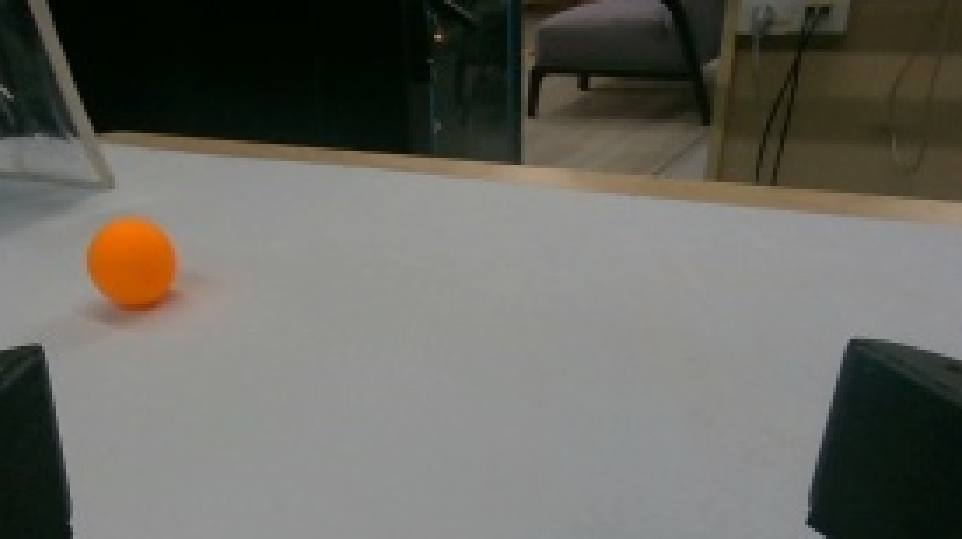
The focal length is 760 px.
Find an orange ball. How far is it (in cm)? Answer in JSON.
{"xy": [131, 253], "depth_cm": 34.1}
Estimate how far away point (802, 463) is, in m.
0.215
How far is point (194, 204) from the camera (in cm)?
49.2
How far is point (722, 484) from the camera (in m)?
0.212
